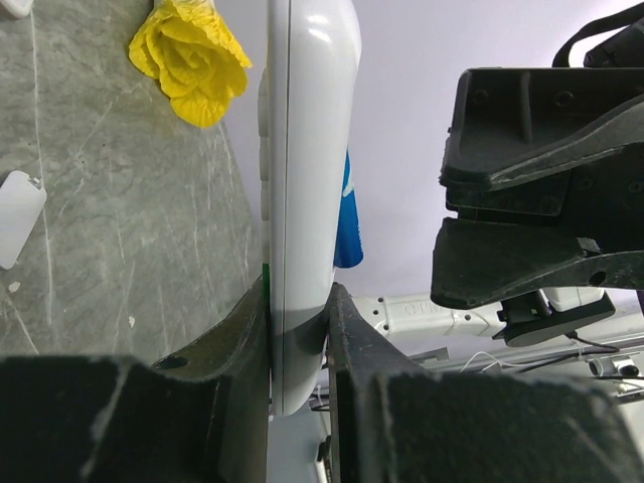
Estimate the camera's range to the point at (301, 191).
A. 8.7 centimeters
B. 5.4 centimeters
A.
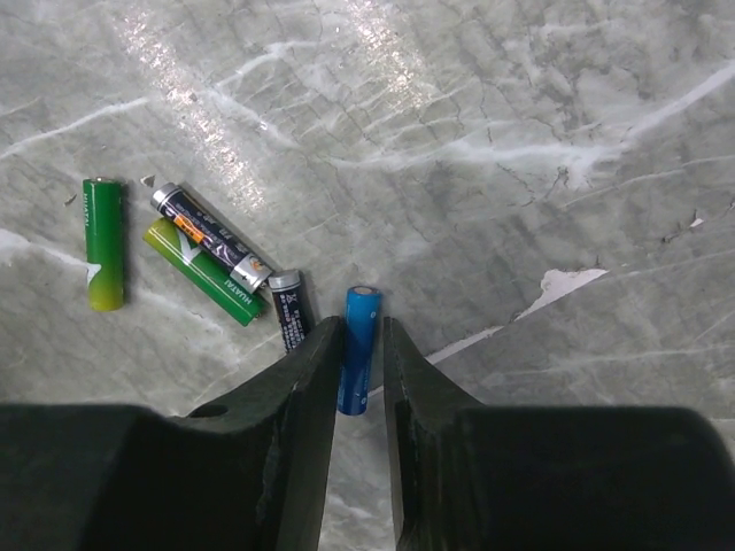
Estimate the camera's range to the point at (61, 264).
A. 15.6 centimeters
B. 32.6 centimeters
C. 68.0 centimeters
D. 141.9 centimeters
A.
